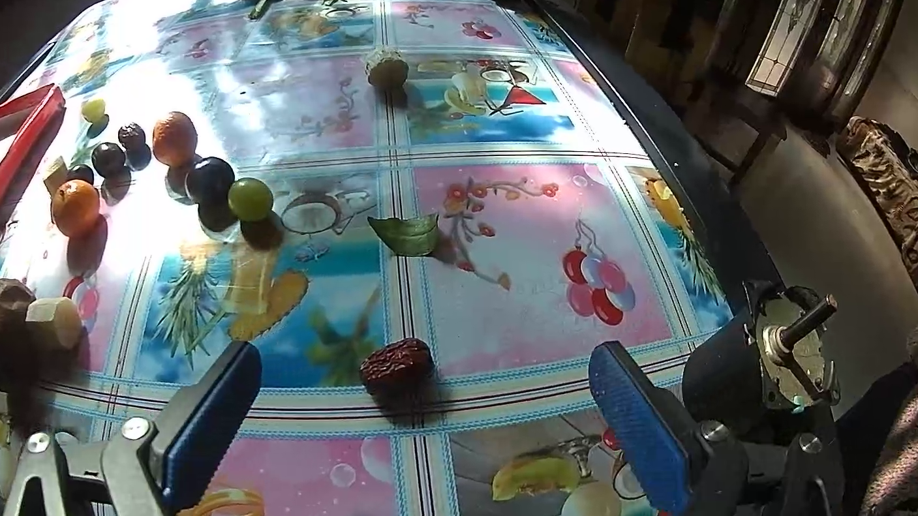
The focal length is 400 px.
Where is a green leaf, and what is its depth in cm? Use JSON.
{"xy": [410, 237], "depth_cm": 20.4}
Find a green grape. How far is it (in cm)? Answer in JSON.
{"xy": [250, 199], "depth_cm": 19.7}
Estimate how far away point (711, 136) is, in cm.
135.1
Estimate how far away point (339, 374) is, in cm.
15.7
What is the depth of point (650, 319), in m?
0.177
